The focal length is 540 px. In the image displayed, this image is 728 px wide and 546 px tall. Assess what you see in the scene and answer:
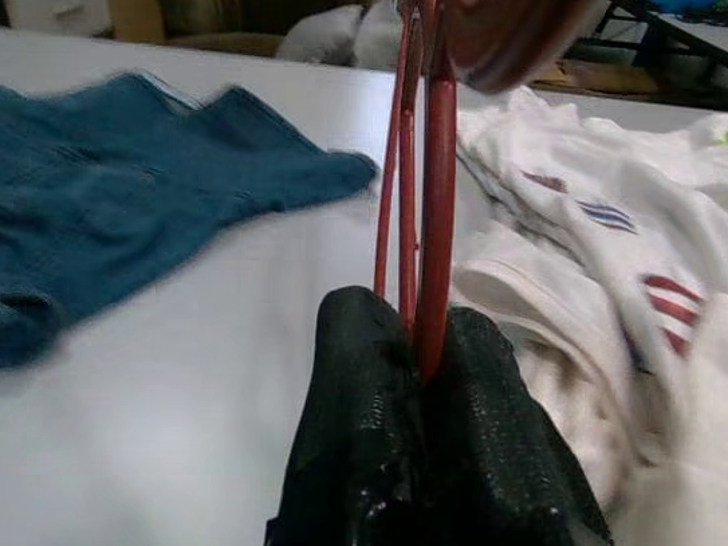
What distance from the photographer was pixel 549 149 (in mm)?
463

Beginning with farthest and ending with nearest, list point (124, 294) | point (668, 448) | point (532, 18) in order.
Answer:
point (124, 294) → point (668, 448) → point (532, 18)

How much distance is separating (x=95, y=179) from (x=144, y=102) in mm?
124

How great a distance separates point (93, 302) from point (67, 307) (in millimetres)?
12

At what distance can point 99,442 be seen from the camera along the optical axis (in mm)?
218

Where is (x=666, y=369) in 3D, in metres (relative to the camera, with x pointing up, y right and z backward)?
(-0.038, 0.118, -0.208)

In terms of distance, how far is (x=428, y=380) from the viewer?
0.075 metres

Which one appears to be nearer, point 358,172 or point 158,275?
point 158,275

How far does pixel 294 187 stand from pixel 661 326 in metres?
0.264

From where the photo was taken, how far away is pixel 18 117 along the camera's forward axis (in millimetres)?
399

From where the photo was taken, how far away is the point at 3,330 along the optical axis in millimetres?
237

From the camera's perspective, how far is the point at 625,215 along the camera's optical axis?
33.0 cm

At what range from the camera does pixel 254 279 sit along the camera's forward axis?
31.7cm

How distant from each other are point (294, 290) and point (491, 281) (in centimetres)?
11.5

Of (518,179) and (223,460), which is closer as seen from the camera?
(223,460)

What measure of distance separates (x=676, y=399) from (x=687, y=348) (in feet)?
0.094

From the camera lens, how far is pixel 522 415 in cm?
6.4

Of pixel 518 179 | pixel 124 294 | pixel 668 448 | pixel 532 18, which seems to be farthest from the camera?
pixel 518 179

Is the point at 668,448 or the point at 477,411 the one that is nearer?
the point at 477,411

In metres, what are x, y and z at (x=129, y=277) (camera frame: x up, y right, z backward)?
(-0.002, -0.130, -0.300)

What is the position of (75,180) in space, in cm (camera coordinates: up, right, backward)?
(6.1, -19.1, -36.2)

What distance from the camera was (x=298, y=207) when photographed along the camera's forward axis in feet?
1.276

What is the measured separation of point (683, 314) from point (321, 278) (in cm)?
18.9
